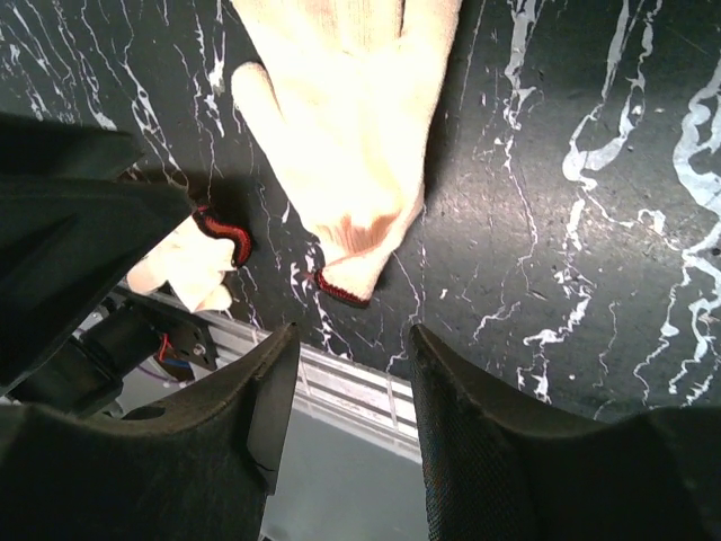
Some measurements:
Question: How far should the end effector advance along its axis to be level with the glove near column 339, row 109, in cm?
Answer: 13.2

